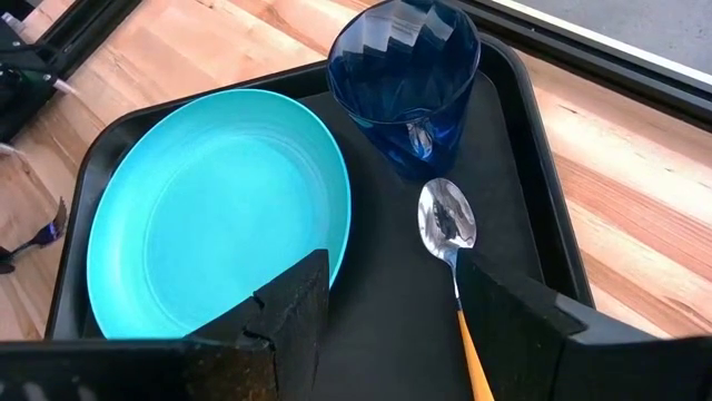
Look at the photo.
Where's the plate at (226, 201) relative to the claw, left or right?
Left
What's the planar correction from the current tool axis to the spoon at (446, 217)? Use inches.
2.2 in to the right, 2.2 in down
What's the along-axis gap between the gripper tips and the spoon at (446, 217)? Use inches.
~6.4 in
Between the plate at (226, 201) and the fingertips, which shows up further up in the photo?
The plate at (226, 201)
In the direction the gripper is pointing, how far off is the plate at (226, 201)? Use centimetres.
~22.9 cm
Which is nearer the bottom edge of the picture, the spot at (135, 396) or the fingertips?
The spot at (135, 396)
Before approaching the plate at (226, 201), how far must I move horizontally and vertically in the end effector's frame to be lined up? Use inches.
5.6 in to the left, 2.6 in down
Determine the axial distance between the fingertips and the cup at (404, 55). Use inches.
~6.5 in
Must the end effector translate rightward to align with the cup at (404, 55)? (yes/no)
Yes
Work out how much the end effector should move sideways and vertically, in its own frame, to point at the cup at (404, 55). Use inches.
0.7 in to the right, 2.5 in up
